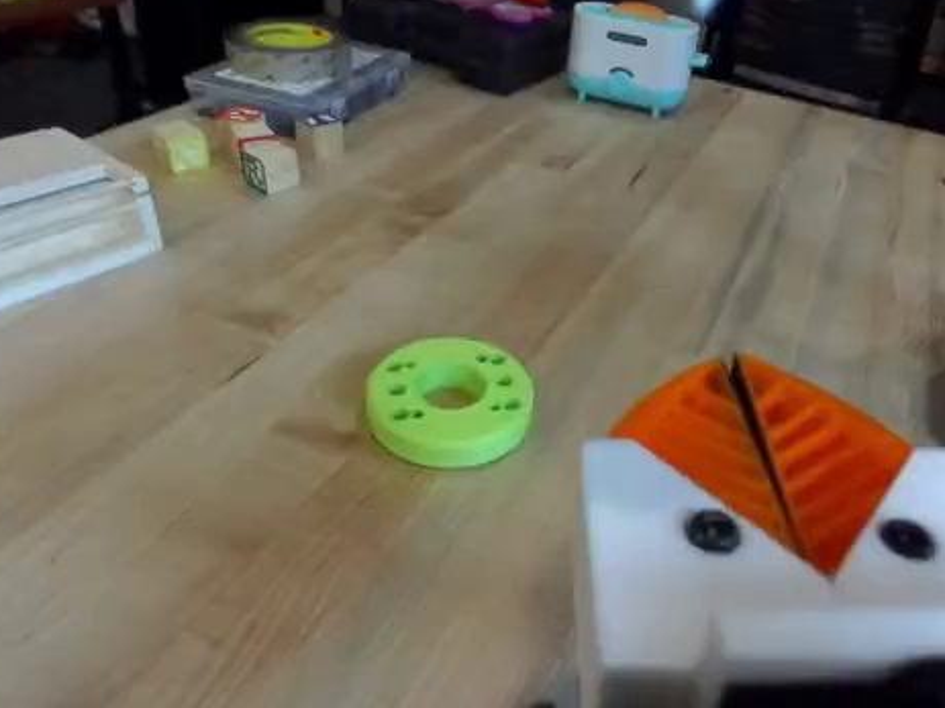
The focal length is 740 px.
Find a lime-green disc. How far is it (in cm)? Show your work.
Pixel: (450, 388)
Endpoints: (366, 403), (533, 403)
Size in the image = 533 - 366 = 167 px
Real size ≈ 8.5 cm
Distance from the camera = focal length · real size / size in the image = 740 · 8.5 / 167 = 37.7 cm
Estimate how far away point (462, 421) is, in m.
0.372
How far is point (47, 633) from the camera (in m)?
0.284
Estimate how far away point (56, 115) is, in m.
2.686
